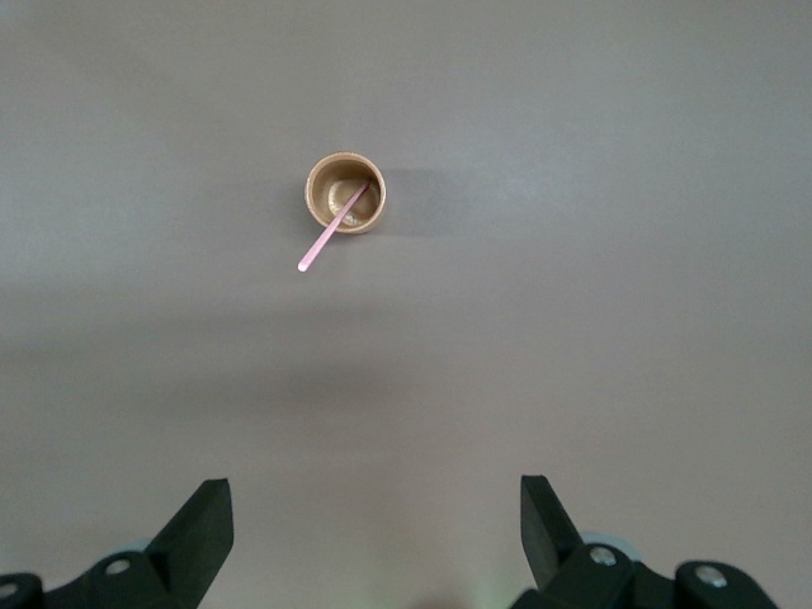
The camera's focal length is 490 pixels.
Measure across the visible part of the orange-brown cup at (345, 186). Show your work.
Physical size ≈ 8.2 cm
Opposite edges: (345, 152), (345, 232)
Size in the image = 232 - 152 = 80 px
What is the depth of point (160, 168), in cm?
61.1
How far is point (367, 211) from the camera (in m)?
0.605
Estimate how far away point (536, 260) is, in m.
0.621
